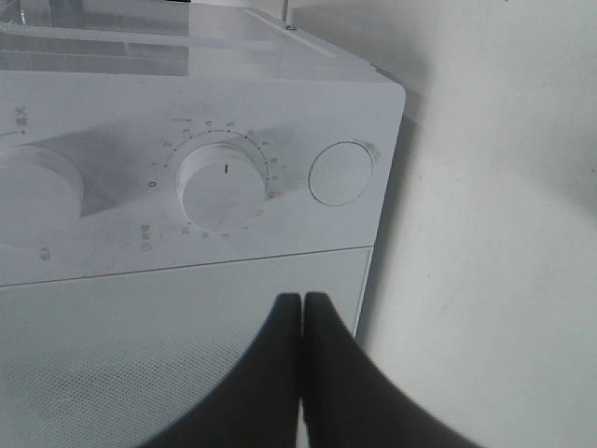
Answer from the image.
Q: depth of pixel <98, 164>
(1) 34.7 inches
(2) 7.6 inches
(3) 3.6 inches
(4) 16.3 inches
A: (2)
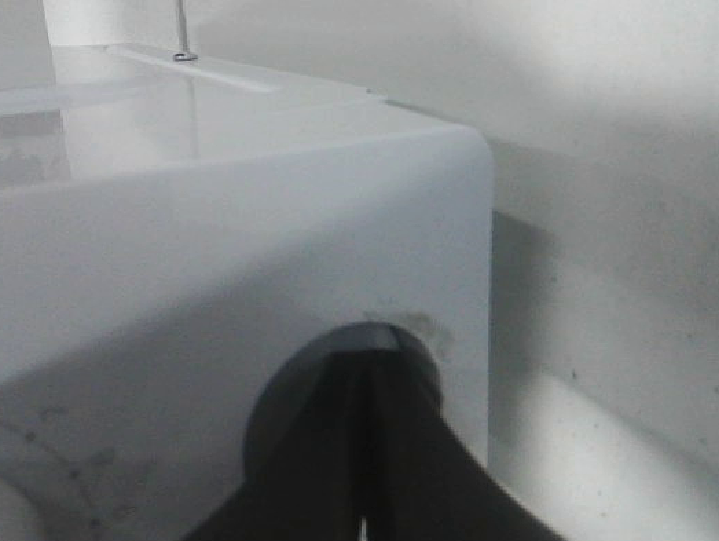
Q: depth of pixel <4, 197>
(1) 3.0 inches
(2) 0.7 inches
(3) 1.9 inches
(4) 1.2 inches
A: (1)
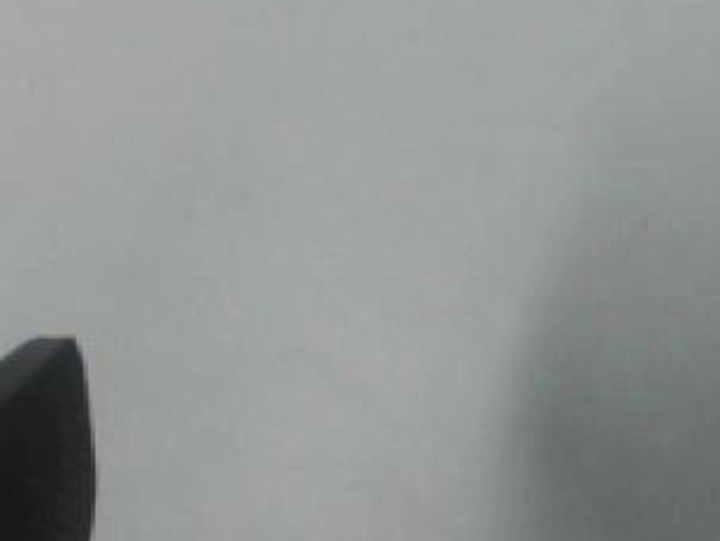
Q: depth of pixel <58, 527>
(1) 2.8 inches
(2) 4.6 inches
(3) 12.1 inches
(4) 7.5 inches
A: (2)
